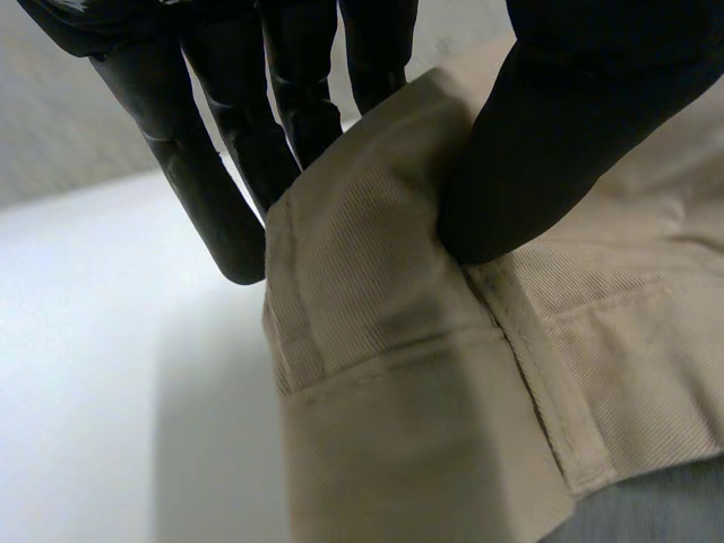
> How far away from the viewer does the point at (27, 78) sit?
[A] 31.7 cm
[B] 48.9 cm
[B] 48.9 cm
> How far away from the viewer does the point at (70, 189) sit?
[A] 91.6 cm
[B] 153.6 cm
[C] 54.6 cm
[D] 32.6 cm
[C] 54.6 cm
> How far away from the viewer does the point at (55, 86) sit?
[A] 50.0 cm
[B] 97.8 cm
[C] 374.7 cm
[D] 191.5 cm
[A] 50.0 cm
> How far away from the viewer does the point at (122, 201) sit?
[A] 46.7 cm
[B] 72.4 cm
[A] 46.7 cm
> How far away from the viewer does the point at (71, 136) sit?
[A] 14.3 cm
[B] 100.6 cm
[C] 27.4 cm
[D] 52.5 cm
[D] 52.5 cm
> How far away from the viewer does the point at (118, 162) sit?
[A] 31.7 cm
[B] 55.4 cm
[B] 55.4 cm
